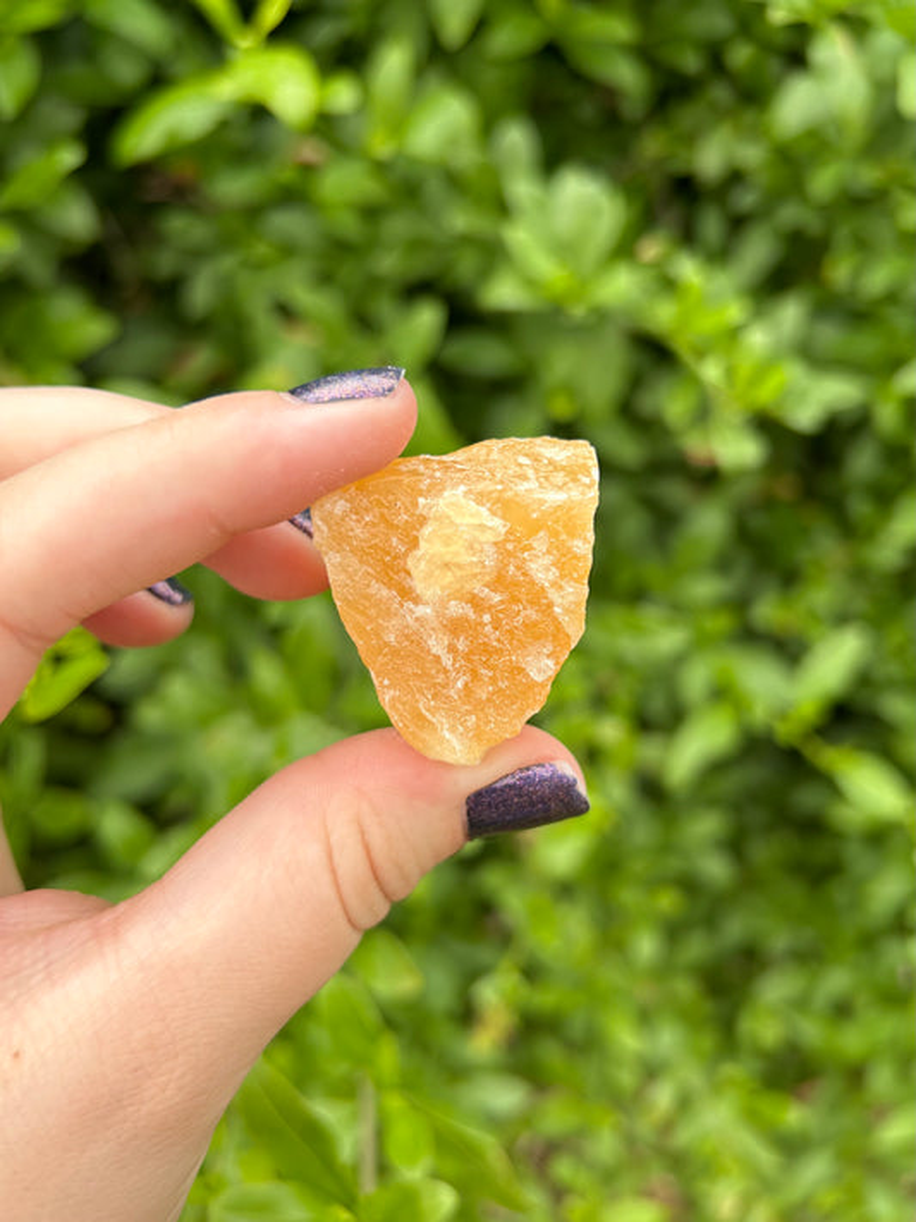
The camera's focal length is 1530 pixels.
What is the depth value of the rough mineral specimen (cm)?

19.2

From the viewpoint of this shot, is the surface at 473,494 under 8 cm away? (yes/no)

No.

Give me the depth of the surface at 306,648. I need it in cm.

25.5

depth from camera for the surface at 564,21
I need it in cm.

24.9

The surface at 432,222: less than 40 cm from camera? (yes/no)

Yes.

